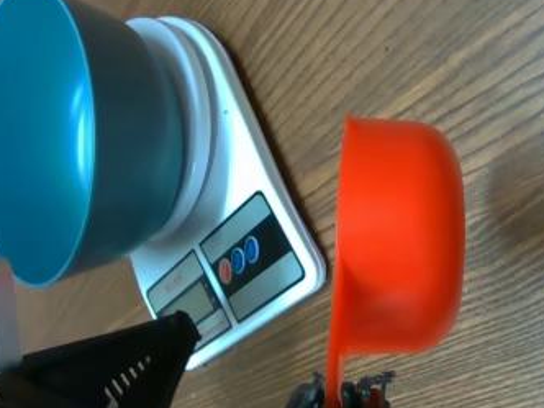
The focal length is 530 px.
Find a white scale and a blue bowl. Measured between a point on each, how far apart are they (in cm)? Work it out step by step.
White scale: at (228, 267), depth: about 31.9 cm
Blue bowl: at (74, 104), depth: about 36.5 cm
Gap in the image plane: about 16.0 cm
Depth gap = 36.5 - 31.9 = 4.6 cm
Straight-line distance = sqrt(gap in the image plane^2 + depth gap^2) = sqrt(16.0^2 + 4.6^2) = 16.6 cm
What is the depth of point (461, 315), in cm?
24.7
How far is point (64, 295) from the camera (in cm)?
50.3
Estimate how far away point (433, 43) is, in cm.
25.0
